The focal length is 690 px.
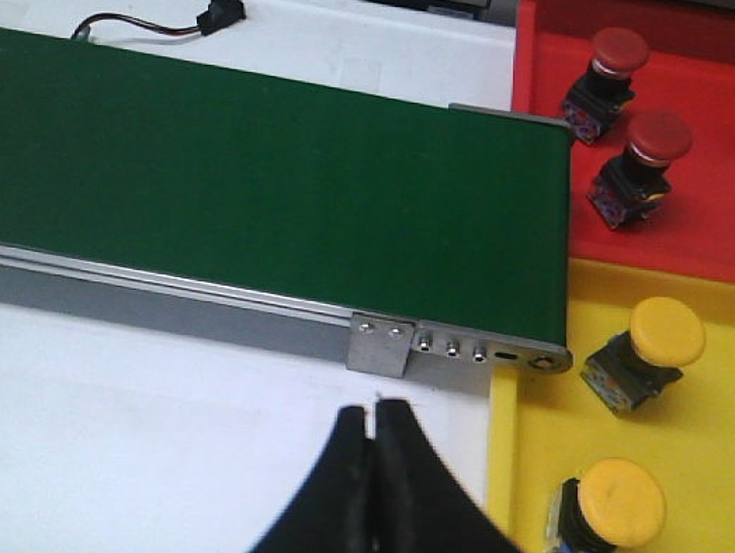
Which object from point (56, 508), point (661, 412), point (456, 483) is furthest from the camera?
point (661, 412)

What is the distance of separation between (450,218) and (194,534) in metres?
0.21

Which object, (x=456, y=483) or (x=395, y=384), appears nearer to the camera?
(x=456, y=483)

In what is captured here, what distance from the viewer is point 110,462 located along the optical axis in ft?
1.23

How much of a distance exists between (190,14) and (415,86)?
190mm

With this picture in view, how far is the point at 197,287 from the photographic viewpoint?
356mm

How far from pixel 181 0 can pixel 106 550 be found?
0.42m

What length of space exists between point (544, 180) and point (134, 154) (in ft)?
0.77

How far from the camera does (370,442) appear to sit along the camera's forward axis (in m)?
0.10

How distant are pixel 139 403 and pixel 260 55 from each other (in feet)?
0.93

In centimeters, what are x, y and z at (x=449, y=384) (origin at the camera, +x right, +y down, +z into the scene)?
(4.8, 6.4, 41.2)

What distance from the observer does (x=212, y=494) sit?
1.214 feet

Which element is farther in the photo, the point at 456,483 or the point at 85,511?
the point at 85,511

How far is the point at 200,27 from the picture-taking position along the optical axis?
538mm

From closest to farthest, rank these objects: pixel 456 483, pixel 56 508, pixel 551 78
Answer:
pixel 456 483
pixel 56 508
pixel 551 78

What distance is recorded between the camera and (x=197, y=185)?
0.38m

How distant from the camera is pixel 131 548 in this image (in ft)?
1.16

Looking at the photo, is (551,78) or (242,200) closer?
(242,200)

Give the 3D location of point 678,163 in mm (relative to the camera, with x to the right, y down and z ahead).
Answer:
(226, -82, 505)

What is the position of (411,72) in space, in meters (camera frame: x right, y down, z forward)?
(0.034, -0.158, 0.537)

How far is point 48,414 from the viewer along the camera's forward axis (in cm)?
38.6

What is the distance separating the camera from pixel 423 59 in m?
0.55

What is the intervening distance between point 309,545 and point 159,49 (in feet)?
1.71
